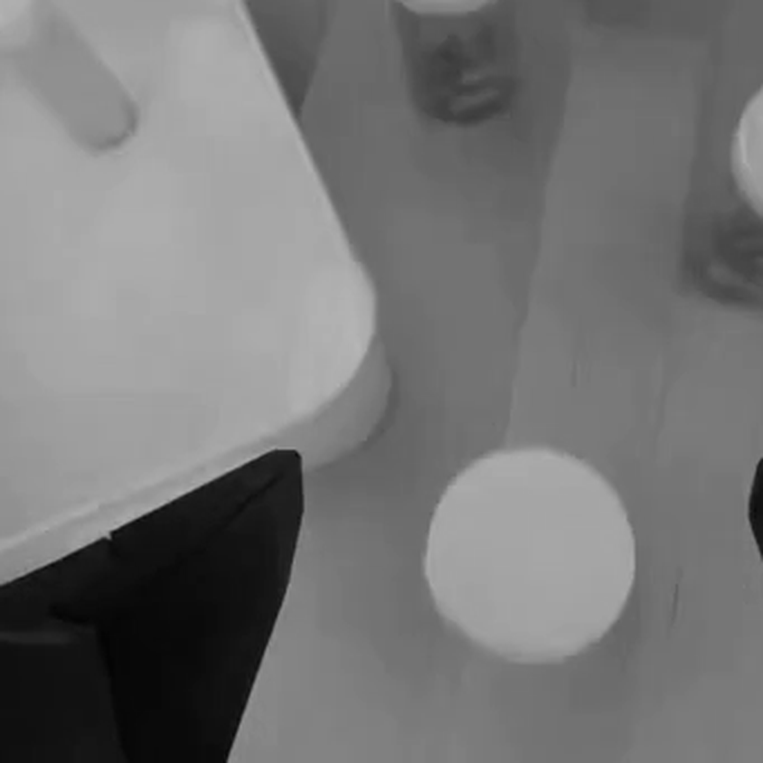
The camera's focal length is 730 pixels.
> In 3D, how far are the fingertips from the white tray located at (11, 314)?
approximately 21.2 centimeters
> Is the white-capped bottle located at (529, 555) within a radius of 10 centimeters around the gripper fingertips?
yes
